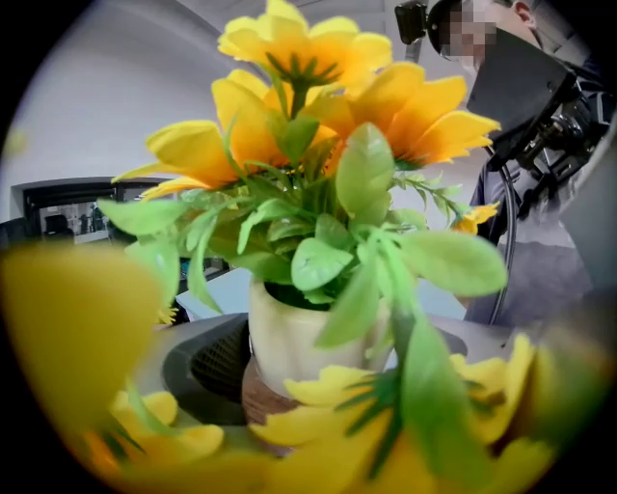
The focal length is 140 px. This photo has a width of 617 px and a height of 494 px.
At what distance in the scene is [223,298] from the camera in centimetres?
47.2

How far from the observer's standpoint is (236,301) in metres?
0.47

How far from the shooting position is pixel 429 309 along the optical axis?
47.7cm

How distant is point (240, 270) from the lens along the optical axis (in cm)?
71.4

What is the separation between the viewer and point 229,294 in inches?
19.85

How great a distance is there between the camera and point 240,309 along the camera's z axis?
0.44m

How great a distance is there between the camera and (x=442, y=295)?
1.852 ft
